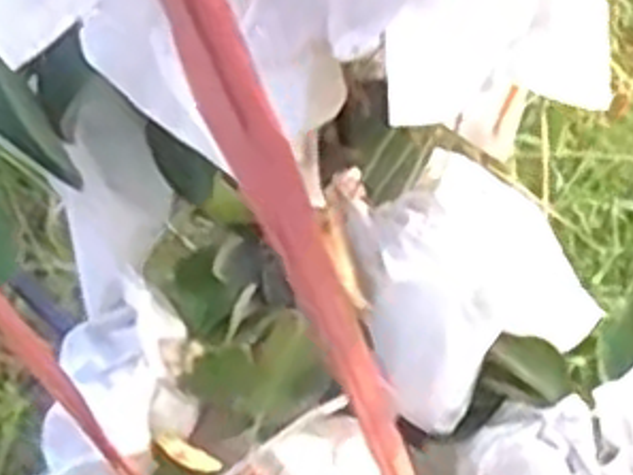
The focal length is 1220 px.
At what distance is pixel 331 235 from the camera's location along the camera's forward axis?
1.871 ft

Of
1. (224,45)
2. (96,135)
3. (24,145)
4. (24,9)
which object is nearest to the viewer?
(224,45)

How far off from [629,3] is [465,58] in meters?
0.221

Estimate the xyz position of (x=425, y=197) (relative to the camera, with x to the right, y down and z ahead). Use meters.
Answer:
(0.050, -0.019, 0.560)

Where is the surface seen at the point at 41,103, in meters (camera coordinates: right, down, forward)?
(-0.110, -0.054, 0.496)

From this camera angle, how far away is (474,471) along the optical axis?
23.14 inches

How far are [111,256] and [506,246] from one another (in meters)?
0.182

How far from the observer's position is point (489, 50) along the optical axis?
15.97 inches

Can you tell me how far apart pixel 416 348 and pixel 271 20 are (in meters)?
0.228

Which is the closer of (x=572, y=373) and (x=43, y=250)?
(x=43, y=250)

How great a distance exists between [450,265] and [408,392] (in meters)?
0.066

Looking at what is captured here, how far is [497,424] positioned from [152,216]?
0.644 feet

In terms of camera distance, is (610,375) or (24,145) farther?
(610,375)

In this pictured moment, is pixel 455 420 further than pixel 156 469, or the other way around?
pixel 455 420

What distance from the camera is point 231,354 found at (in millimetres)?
521

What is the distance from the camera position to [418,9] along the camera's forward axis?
1.284 feet

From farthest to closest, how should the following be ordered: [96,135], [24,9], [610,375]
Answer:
1. [610,375]
2. [96,135]
3. [24,9]

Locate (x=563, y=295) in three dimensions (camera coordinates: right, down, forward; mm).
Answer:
(122, 29, 601)

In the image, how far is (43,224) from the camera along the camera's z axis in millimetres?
533

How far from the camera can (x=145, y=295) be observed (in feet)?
1.698

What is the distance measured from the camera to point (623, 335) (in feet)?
1.995

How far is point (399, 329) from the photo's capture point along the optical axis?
0.568 m

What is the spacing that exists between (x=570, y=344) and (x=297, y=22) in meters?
0.286
